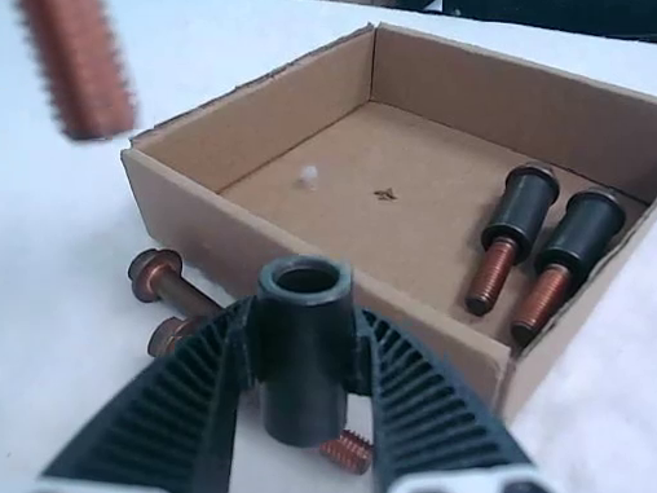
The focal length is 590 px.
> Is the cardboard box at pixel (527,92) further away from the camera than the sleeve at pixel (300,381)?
Yep
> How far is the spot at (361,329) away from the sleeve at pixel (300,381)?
17 mm
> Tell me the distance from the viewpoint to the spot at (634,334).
210 mm
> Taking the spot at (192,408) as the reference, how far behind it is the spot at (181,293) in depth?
119 mm
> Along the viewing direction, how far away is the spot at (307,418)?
128 mm
